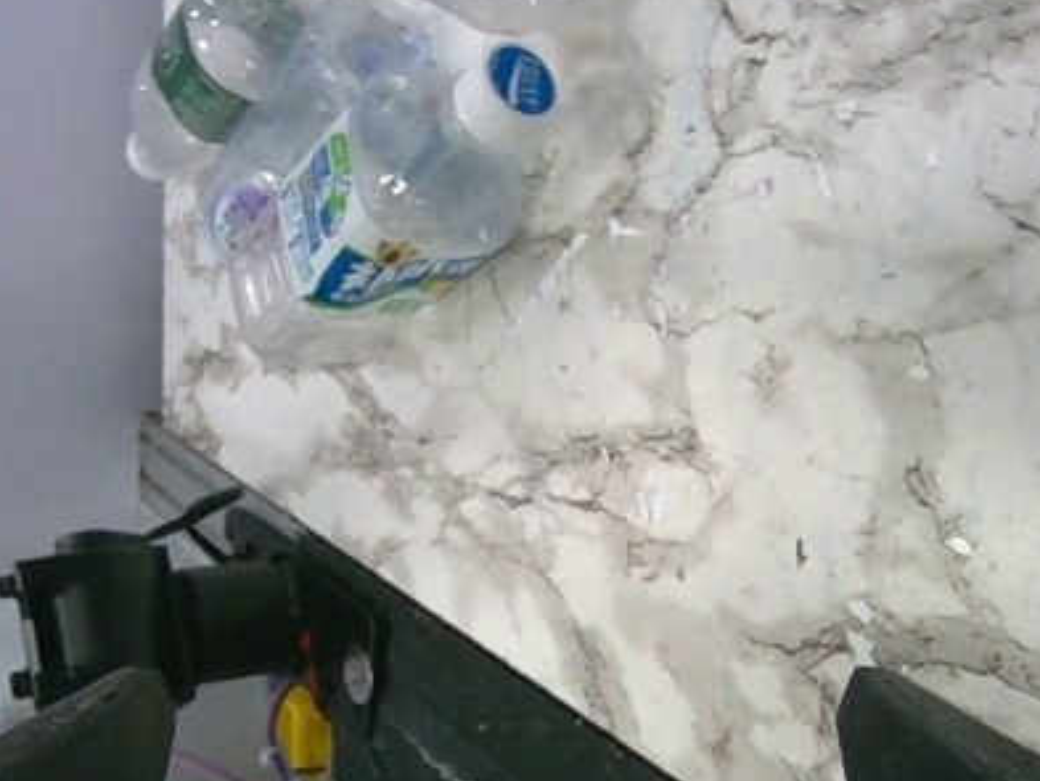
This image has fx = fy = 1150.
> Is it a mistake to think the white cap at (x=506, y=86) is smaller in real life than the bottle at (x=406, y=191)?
no
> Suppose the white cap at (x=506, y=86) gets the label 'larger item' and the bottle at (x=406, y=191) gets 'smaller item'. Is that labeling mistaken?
yes
